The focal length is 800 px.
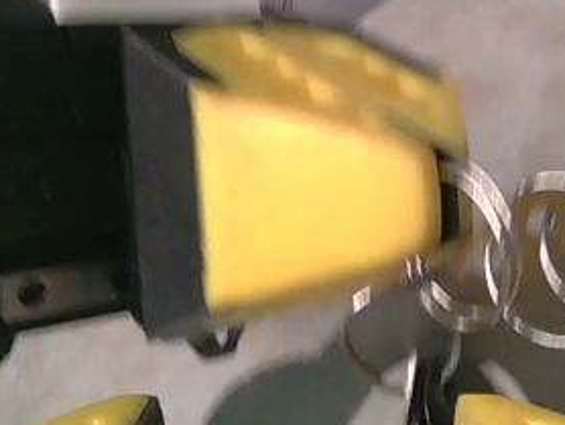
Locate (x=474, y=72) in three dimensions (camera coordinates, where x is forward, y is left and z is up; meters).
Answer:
(0.606, -0.148, 0.109)

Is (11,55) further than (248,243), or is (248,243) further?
(11,55)

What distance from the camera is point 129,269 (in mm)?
175

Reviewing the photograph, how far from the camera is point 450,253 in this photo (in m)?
0.117

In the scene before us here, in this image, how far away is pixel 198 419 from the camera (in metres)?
0.486

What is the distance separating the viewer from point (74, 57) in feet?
0.526

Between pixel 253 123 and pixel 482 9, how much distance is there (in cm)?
60.3

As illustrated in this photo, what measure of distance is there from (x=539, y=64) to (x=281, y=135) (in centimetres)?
50.2

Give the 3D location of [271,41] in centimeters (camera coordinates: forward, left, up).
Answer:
(15.1, 0.2, 3.3)

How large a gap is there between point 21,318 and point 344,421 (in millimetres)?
284

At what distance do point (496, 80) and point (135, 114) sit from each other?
483 millimetres

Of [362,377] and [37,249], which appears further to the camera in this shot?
[362,377]

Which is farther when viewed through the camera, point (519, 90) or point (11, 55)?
point (519, 90)

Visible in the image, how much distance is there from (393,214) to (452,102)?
0.102 ft

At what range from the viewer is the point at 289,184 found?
0.383ft

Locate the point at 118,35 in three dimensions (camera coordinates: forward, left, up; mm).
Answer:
(164, 34, 37)

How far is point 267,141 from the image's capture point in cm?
11.7

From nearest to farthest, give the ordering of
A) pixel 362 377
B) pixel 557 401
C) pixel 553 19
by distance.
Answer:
pixel 557 401 → pixel 362 377 → pixel 553 19

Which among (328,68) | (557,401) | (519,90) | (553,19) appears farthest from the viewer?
(553,19)

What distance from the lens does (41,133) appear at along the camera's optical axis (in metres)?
0.160

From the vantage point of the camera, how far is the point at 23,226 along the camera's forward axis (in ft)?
0.535

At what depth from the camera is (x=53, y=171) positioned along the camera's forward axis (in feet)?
0.536

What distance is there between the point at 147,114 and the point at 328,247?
45 mm
